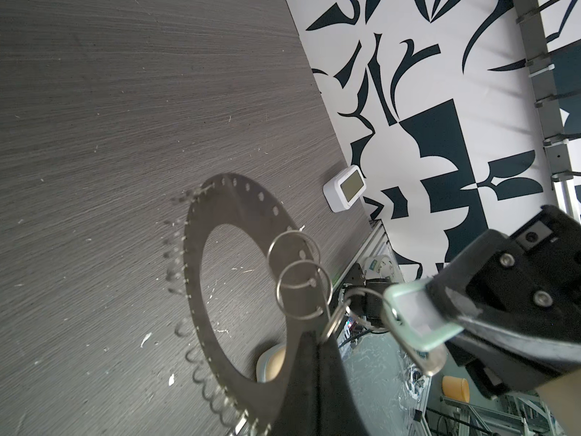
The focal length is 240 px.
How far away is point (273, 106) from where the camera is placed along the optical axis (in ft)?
1.75

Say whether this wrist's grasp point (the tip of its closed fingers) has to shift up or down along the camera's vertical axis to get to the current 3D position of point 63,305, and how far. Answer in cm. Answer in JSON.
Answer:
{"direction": "down", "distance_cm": 3.6}

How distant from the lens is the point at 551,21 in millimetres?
392

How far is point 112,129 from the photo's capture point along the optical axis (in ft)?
1.07

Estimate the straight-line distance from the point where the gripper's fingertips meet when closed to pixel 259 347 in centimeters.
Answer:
36.2

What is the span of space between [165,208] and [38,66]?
0.611ft

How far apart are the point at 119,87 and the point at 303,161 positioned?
1.146 ft

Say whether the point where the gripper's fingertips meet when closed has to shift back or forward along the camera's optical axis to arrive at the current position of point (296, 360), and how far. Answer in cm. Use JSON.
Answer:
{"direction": "back", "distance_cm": 1.7}

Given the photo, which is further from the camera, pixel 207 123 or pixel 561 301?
pixel 207 123

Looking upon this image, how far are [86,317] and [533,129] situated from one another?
81.1 cm

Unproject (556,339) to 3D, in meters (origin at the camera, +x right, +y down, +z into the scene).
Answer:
(0.109, 0.047, 0.091)

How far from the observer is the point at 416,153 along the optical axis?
636mm

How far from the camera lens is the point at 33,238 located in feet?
0.89

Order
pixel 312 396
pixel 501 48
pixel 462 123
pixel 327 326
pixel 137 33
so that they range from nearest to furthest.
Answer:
pixel 312 396 → pixel 327 326 → pixel 137 33 → pixel 501 48 → pixel 462 123

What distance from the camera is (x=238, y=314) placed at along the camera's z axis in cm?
40.3

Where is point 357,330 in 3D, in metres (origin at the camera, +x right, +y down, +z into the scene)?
(0.169, 0.257, 0.595)

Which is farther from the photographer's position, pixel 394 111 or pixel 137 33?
pixel 394 111

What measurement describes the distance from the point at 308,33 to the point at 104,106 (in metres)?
0.59

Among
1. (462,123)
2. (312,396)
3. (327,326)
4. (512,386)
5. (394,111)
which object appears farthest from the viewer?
(394,111)

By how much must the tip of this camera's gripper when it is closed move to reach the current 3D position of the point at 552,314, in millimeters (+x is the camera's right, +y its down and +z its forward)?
(110, -6, 5)

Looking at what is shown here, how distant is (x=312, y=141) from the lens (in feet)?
2.00

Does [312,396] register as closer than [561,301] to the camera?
Yes

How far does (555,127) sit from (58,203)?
803 mm

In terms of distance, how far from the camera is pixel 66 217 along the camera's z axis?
0.949 ft

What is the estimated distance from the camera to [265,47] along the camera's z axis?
1.791 ft

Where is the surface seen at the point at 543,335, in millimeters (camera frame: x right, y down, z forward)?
(104, 45, 91)

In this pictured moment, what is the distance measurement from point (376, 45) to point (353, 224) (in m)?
0.44
